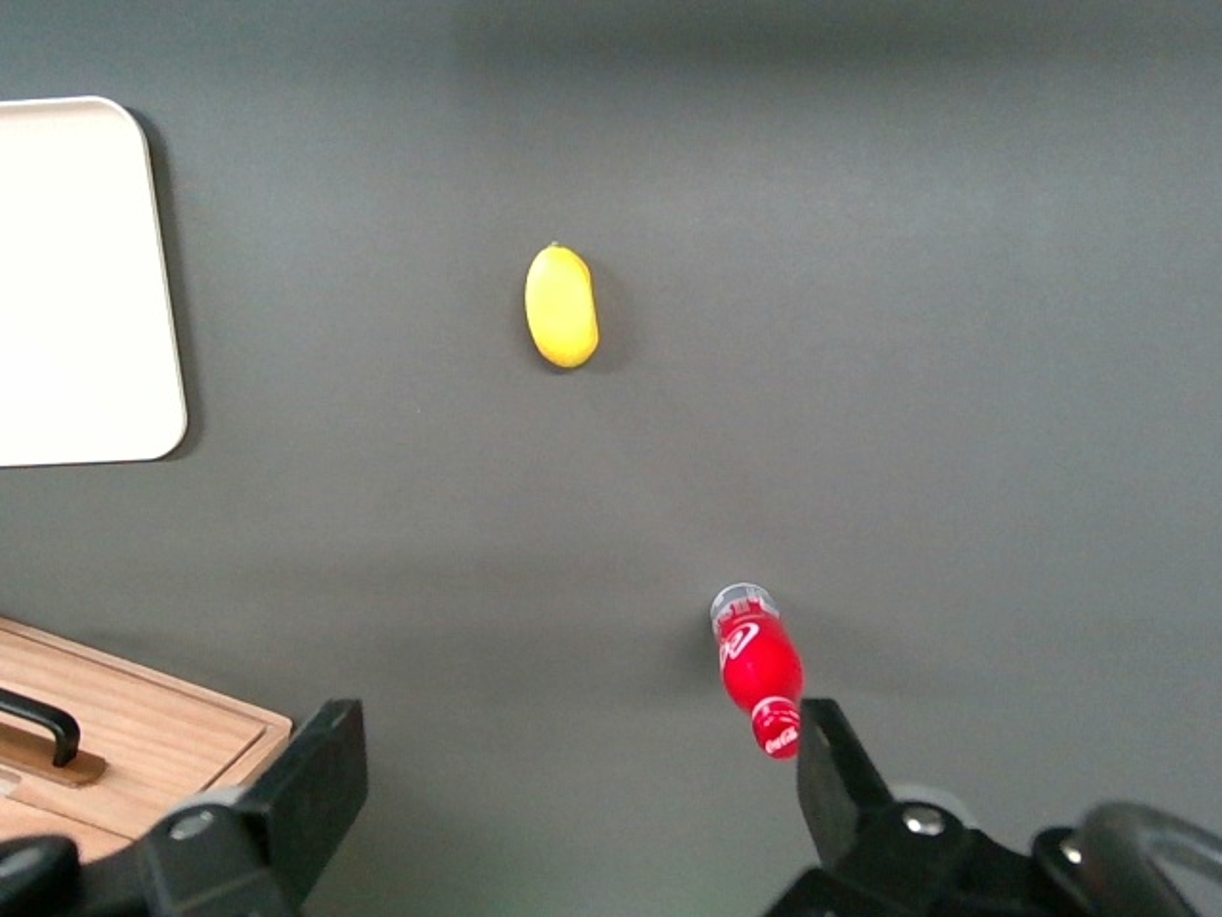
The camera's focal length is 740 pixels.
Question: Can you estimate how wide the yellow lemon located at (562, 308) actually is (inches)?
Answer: 2.0 in.

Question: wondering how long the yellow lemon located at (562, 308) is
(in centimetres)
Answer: 8.7 cm.

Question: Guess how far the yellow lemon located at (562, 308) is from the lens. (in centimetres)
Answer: 51.7 cm.

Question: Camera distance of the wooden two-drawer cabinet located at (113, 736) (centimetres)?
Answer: 52.4 cm.

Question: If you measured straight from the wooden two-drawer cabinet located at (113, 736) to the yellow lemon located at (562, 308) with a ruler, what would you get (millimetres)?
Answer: 445 mm.

